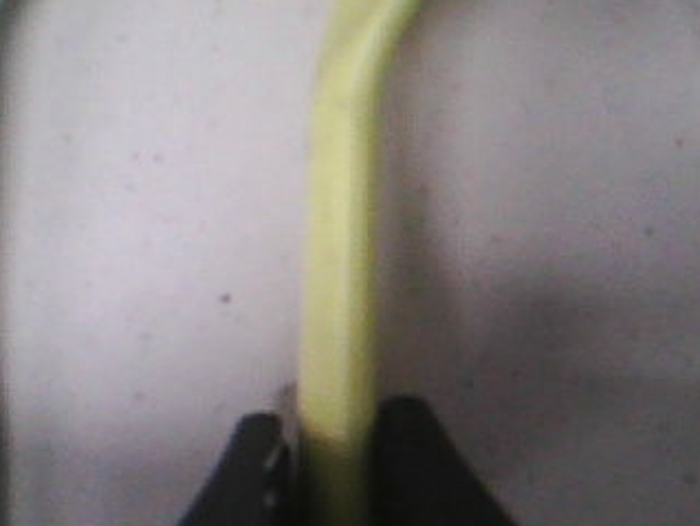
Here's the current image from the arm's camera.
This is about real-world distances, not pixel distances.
Input: Determine the distance from the point at (304,64) to the point at (428,256).
Output: 2.6 centimeters.
Input: Please give distance of the point at (637,441) from the point at (291,225).
Output: 4.5 centimeters.
Input: Quick one: depth of the point at (428,256)?
Output: 12.1 centimeters.
Input: Say the depth of the point at (357,421).
Output: 11.0 centimeters.
Input: Tell me the distance from the camera to the point at (291,225).
Output: 12.2 centimeters.
